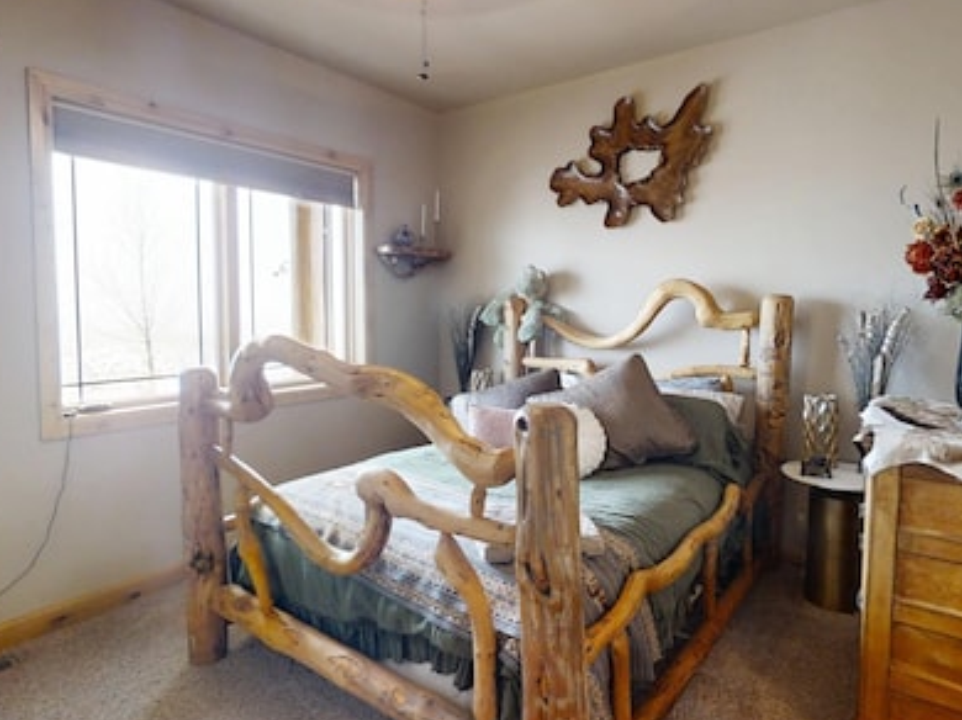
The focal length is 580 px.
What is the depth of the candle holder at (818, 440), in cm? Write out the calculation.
Endpoints: (821, 393), (820, 477)
True span ≈ 35.4 cm
Apparent span = √((821 − 820)² + (477 − 393)²) = 84 px
Depth = focal length × true span / apparent span = 580 × 35.4 / 84 = 244.4 cm
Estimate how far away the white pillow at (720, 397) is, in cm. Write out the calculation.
Endpoints: (660, 388), (742, 424)
True span ≈ 40.5 cm
Apparent span = √((742 − 660)² + (424 − 388)²) = 90 px
Depth = focal length × true span / apparent span = 580 × 40.5 / 90 = 261.0 cm
